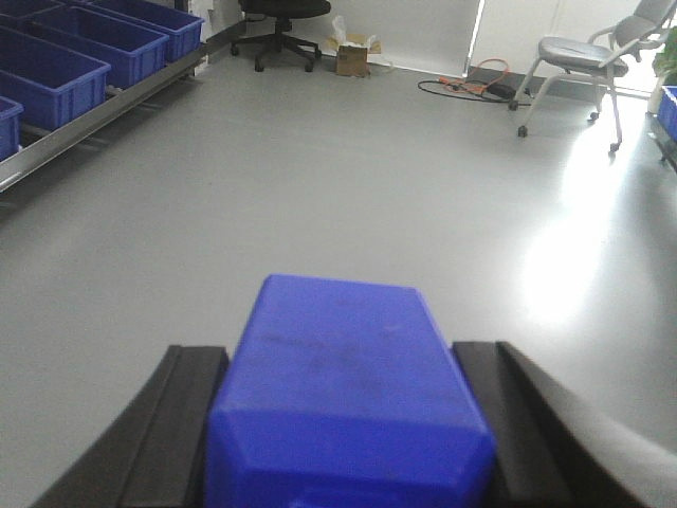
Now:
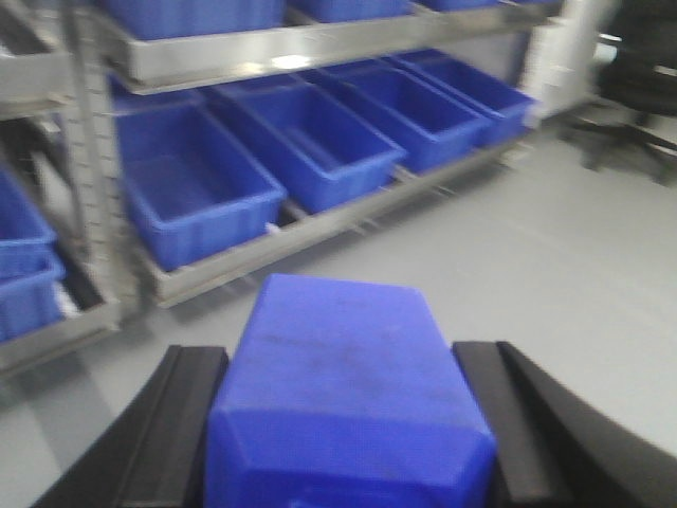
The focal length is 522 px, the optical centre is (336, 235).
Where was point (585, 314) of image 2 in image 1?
[502, 252]
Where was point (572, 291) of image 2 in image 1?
[491, 234]
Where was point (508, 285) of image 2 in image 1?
[437, 234]
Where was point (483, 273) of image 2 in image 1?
[415, 226]
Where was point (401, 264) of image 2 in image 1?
[342, 223]
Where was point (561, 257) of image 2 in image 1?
[479, 208]
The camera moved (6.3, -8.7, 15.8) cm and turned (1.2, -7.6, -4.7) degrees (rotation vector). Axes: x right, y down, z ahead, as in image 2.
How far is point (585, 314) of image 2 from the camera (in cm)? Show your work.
Match in image 1: (502, 252)
Lens distortion: small
Corrected for the turn = (502, 252) rotated by (-1.2, 7.6, 4.7) degrees = (580, 281)
Parallax in y = 281 − 314 = -33 px
Pixels from centre = 281 − 235 = 46 px
Depth = (focal length × move down − pixels from centre × move ahead) / parallax = (522 × (-8.7) − 46 × 15.8) / (-33) = (-4541.4 − 726.8) / (-33) = -5268.2 / (-33) = 159.6 cm
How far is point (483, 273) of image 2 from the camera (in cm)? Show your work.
Match in image 1: (415, 226)
Lens distortion: small
Corrected for the turn = (415, 226) rotated by (-1.2, 7.6, 4.7) degrees = (488, 246)
Parallax in y = 246 − 273 = -27 px
Pixels from centre = 246 − 235 = 11 px
Depth = (focal length × move down − pixels from centre × move ahead) / parallax = (522 × (-8.7) − 11 × 15.8) / (-27) = (-4541.4 − 173.8) / (-27) = -4715.2 / (-27) = 174.6 cm
